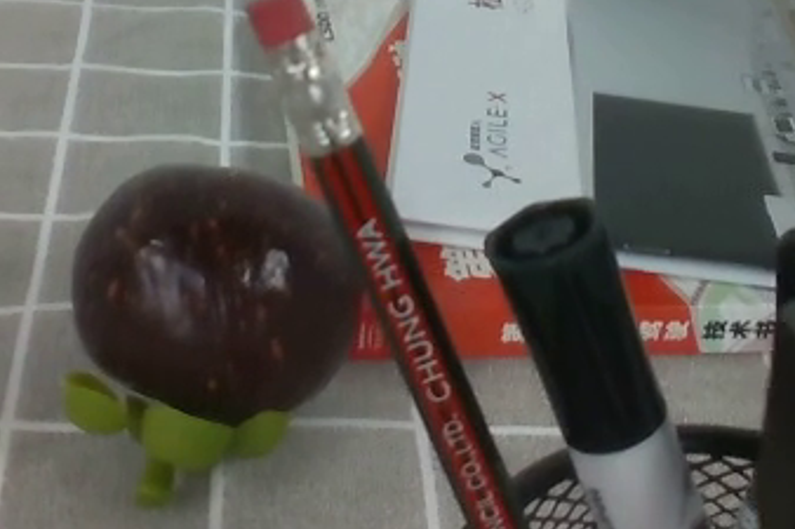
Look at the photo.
Side to side, the width of the dark mangosteen toy is about 59mm.
The depth at the dark mangosteen toy is 301mm.
